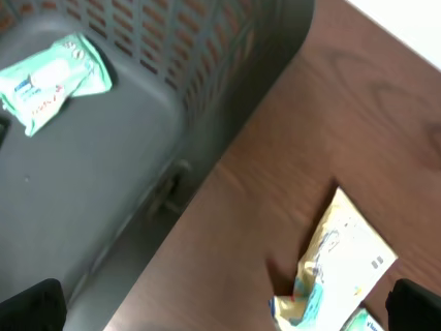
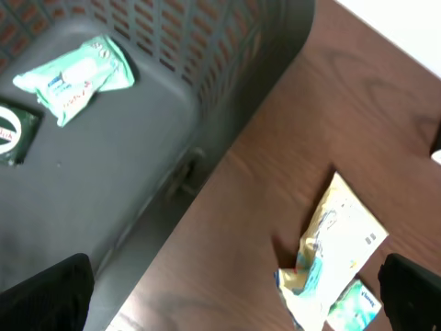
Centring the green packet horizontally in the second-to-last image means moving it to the right.
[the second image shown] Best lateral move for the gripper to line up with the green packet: left.
